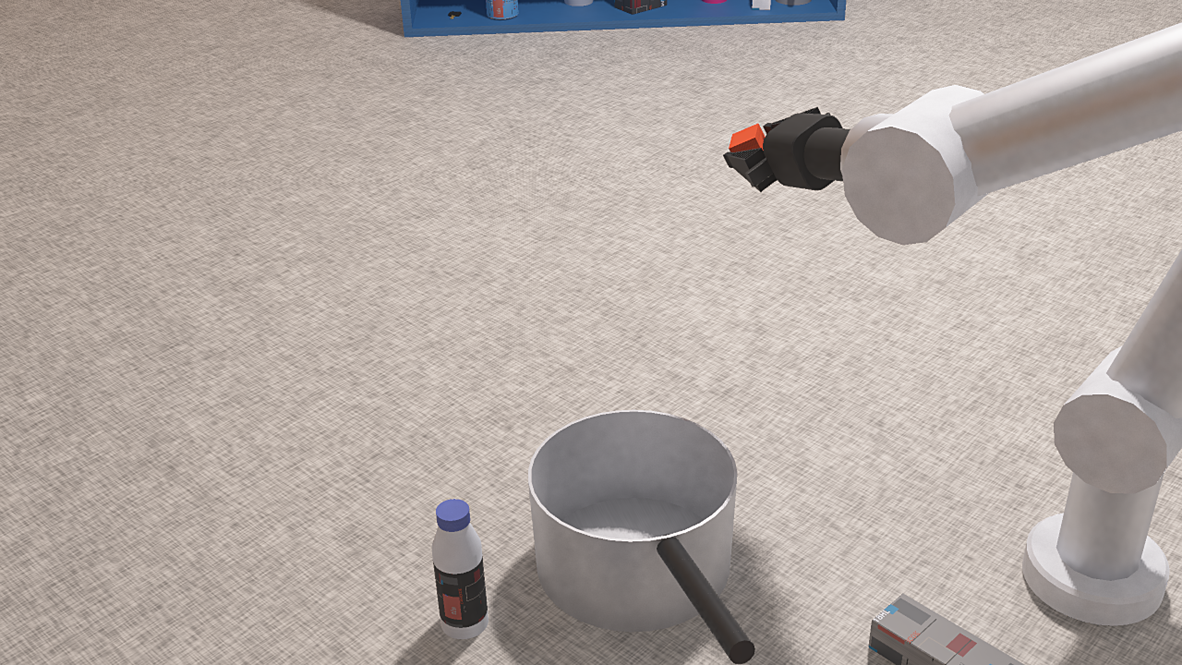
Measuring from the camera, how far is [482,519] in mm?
1338

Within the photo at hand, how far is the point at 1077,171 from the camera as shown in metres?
2.01

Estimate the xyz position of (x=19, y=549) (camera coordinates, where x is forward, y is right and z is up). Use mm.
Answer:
(1318, -591, -224)

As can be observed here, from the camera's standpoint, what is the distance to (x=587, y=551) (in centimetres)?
115.3

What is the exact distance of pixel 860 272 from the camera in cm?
175.5

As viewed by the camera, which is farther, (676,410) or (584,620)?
(676,410)

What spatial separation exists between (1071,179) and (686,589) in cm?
121.8

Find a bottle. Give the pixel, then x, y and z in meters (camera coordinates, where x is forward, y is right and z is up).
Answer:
[459,572], at (1.149, -0.119, -0.216)

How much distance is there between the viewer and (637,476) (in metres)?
1.34

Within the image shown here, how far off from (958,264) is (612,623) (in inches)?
33.06

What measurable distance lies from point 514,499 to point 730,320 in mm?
442

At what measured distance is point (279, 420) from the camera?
149.7cm

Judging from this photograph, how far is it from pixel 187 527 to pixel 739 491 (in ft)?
1.92

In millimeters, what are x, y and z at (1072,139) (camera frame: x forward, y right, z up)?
(948, 359, 144)

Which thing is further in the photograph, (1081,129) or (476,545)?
(476,545)

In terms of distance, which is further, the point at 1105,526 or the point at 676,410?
the point at 676,410

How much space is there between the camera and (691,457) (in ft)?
4.27

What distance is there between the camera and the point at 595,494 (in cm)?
134.3
